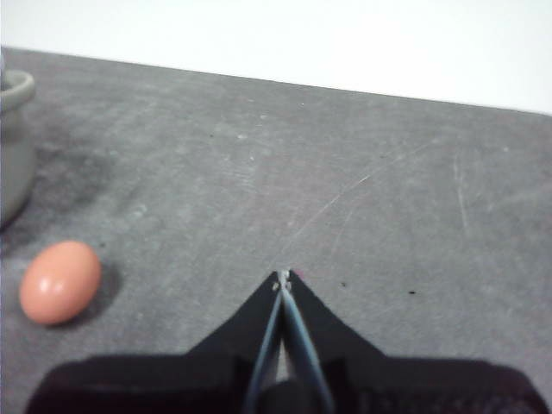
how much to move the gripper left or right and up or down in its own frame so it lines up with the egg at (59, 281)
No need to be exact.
Shift 14 centimetres to the left and 6 centimetres down.
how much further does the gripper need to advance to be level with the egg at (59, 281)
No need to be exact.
About 9 centimetres.
